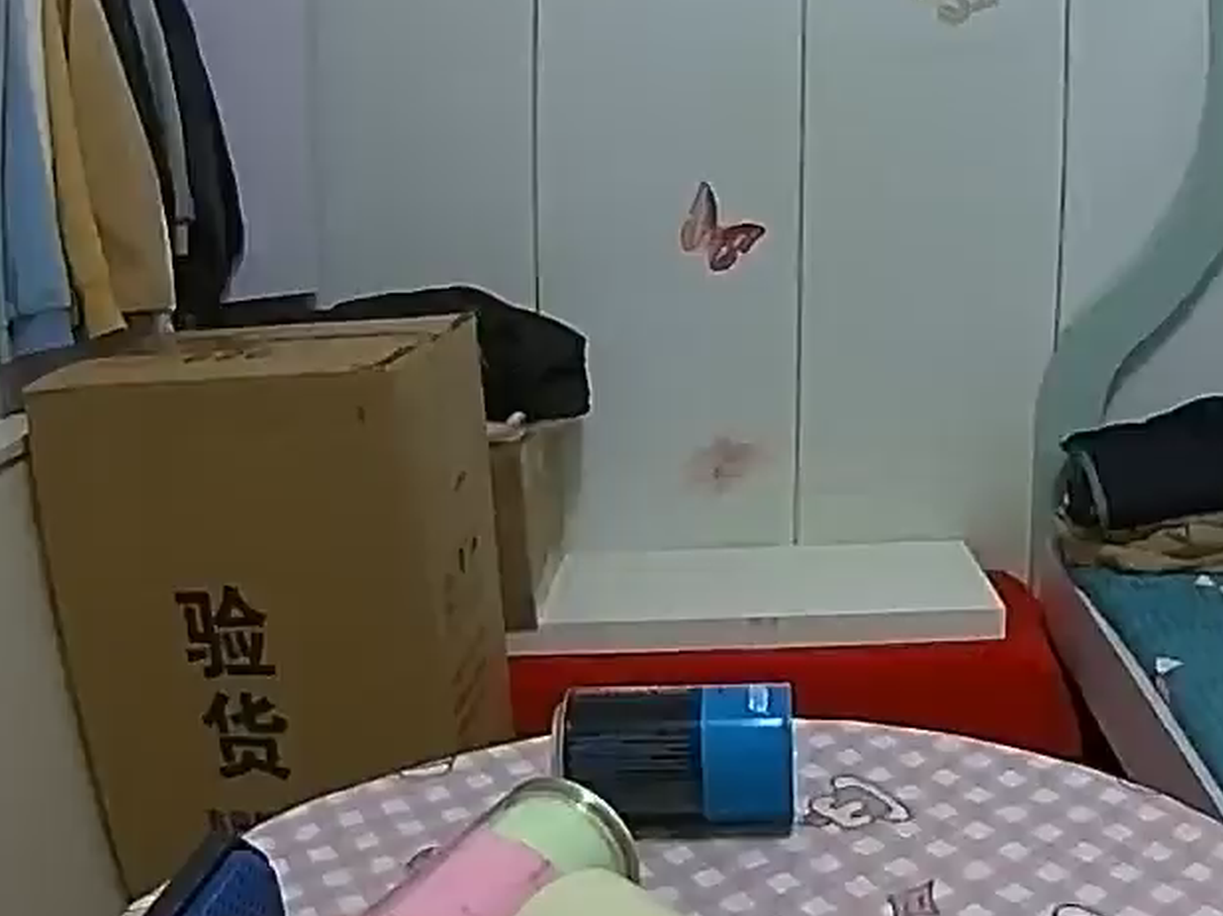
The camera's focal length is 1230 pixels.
Operator: Judging from the image, how far is the blue-black can at (701, 756) from the cardboard box at (262, 515) (centimeters)?
Robot: 76.5
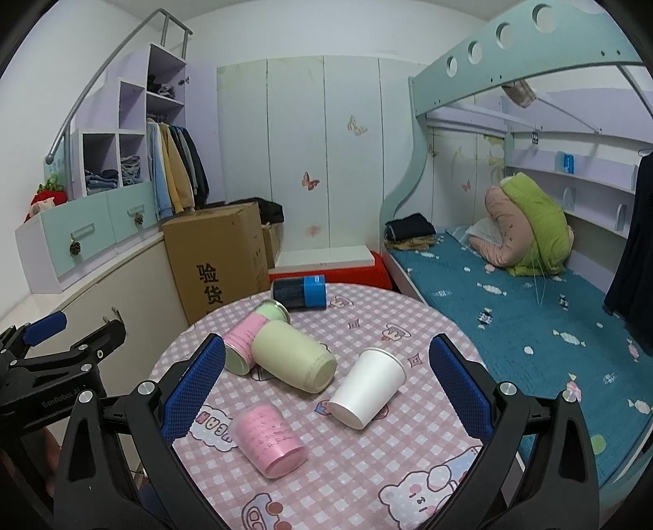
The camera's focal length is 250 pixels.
Operator: Judging from the image, how far is the white paper cup at (377, 374) from the pink cup at (261, 433) (centimeters)?
Robot: 14.7
